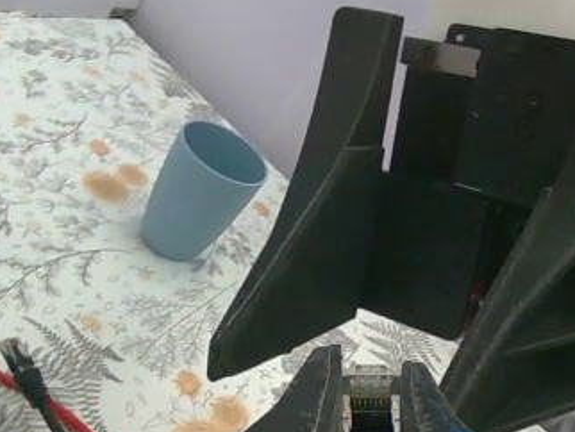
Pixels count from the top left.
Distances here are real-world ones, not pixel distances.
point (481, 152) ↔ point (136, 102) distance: 0.619 meters
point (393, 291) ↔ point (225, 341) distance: 0.078 meters
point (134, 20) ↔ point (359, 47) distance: 0.803 meters
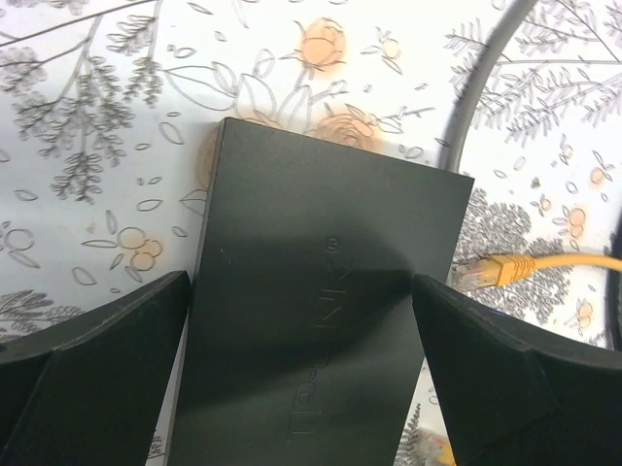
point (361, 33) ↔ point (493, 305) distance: 0.150 meters
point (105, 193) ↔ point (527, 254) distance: 0.198 meters
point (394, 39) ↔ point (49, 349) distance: 0.157 meters
